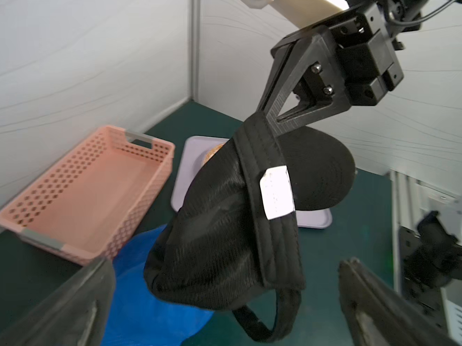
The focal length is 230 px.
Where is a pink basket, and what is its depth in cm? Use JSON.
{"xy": [76, 213], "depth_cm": 50.0}
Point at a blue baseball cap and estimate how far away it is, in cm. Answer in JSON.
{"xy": [148, 328], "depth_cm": 34.3}
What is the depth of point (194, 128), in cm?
78.1
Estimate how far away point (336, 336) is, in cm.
39.3
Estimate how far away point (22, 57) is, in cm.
41.6
